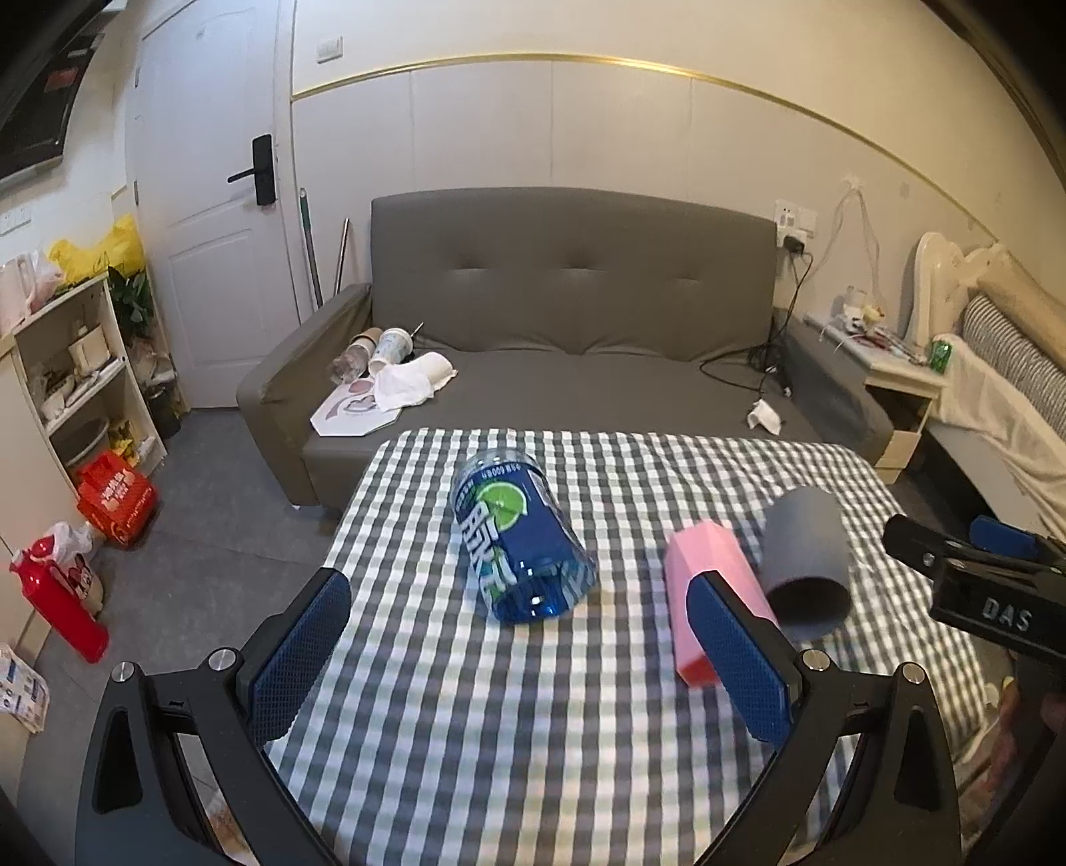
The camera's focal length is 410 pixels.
(1) If the fingers spread to 40 mm, is the blue printed cup located at <520, 543> narrow enough for them?
[A] Yes [B] No
Solution: B
(2) Is the blue printed cup located at <520, 543> positioned on the right or on the left of the pink angular cup located at <706, 551>, as seen in the image?
[A] left [B] right
Solution: A
(3) If we moved the grey round cup located at <803, 560> instead of the camera, which way sideways would it need to go to be horizontally centred in the photo?
[A] right [B] left
Solution: B
